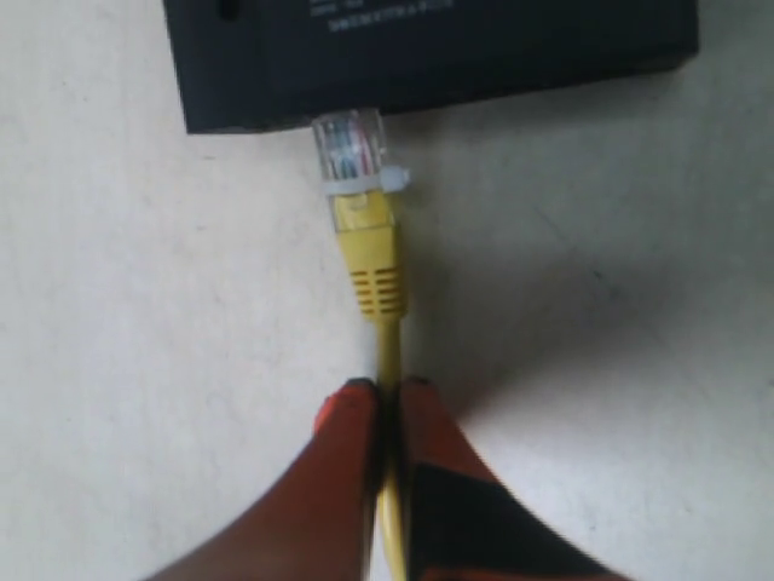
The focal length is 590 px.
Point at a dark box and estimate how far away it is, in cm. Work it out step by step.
Location: (264, 65)
Edge pixels: (177, 66), (675, 66)
Size in pixels = 675 − 177 = 498 px
Physical size ≈ 7.6 cm
Depth = focal length × physical size / size in pixels = 590 × 7.6 / 498 = 9.0 cm
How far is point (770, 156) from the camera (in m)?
0.094
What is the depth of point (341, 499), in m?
0.074
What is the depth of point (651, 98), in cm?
9.8
